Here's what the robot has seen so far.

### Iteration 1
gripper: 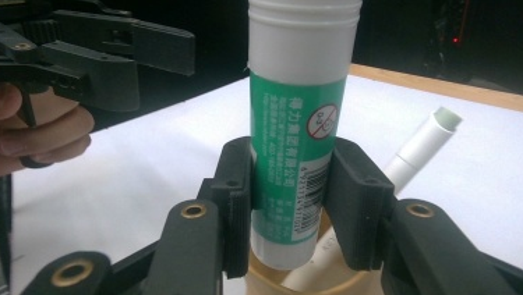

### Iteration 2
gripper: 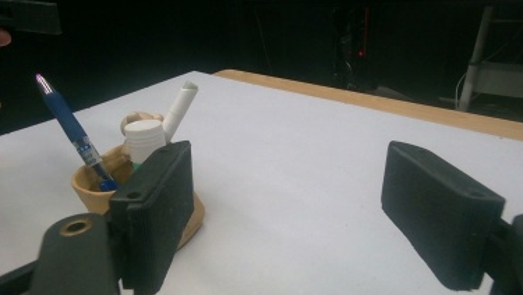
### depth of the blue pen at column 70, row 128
Approximately 8.4 inches.

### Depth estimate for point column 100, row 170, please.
Approximately 8.8 inches.

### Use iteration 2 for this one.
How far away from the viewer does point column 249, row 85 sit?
Around 23.6 inches.

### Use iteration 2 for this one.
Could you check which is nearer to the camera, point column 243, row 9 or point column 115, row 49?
Point column 115, row 49, it seems.

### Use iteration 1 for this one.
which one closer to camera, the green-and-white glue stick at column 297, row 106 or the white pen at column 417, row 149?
It looks like the green-and-white glue stick is nearer.

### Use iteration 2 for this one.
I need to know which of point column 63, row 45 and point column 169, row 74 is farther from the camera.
point column 169, row 74

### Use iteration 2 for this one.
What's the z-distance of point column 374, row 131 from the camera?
Close to 15.4 inches.

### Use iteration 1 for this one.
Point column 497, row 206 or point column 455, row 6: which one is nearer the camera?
Point column 497, row 206 is in front.

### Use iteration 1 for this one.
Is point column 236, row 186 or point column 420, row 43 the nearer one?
Closer: point column 236, row 186

